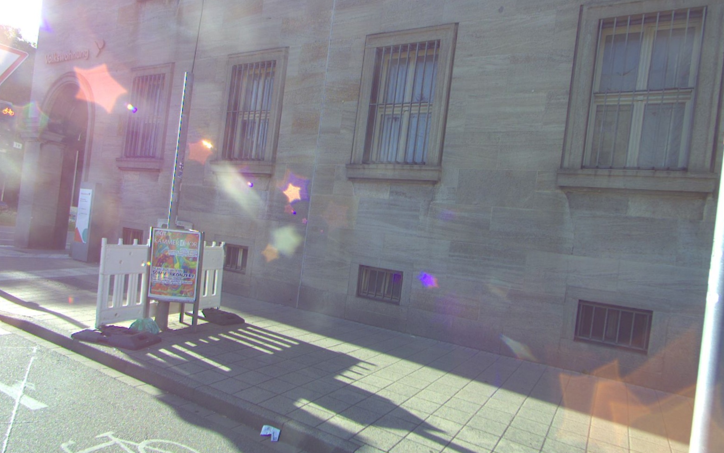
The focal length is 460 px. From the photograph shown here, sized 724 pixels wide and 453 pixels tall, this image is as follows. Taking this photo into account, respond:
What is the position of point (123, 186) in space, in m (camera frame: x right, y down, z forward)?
(-5.93, -0.96, 11.08)

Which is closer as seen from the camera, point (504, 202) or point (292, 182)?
point (504, 202)

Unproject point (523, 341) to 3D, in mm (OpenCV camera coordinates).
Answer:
(2241, 1549, 6429)

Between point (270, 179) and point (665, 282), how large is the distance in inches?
255

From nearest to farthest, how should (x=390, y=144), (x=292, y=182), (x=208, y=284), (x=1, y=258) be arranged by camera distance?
(x=208, y=284) → (x=390, y=144) → (x=292, y=182) → (x=1, y=258)

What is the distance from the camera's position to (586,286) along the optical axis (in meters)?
6.14

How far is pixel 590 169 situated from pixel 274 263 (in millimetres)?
5460

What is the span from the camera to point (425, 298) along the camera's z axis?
23.5 ft

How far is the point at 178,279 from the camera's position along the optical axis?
5.66 m

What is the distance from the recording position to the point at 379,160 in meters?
7.66

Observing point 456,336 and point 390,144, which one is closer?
point 456,336

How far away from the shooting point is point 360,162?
7883mm

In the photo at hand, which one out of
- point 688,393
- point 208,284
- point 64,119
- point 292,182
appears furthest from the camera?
point 64,119

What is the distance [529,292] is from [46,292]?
782 cm

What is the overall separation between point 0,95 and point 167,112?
3864 centimetres

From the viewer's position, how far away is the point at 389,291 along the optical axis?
25.5 feet

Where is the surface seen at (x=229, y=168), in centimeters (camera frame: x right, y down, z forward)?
(-273, -115, 927)

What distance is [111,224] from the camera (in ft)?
36.8

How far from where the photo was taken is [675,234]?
5774 millimetres

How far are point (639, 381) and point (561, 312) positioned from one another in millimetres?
1147

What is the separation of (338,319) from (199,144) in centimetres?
501

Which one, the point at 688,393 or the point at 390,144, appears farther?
the point at 390,144

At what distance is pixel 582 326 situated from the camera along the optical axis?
6239 mm
